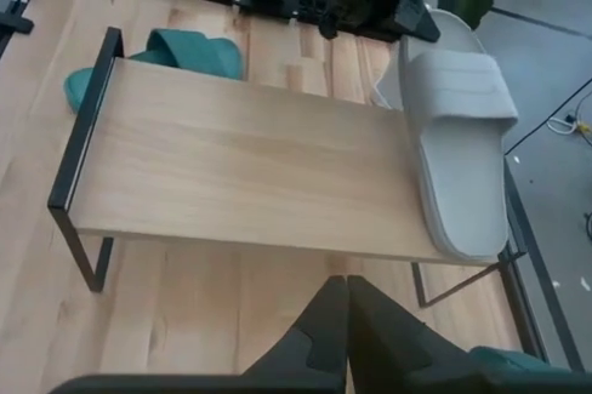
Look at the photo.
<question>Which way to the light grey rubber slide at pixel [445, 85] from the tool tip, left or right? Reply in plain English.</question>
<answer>Right, that's it.</answer>
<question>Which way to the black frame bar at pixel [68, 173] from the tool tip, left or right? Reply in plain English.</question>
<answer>Left, that's it.</answer>
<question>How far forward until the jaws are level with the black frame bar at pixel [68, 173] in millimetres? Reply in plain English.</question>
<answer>Looks like 184 millimetres.</answer>
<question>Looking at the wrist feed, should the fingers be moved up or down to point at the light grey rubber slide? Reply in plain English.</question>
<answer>Move the hand up.</answer>
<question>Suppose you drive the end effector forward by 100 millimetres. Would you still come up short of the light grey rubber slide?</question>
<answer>yes</answer>
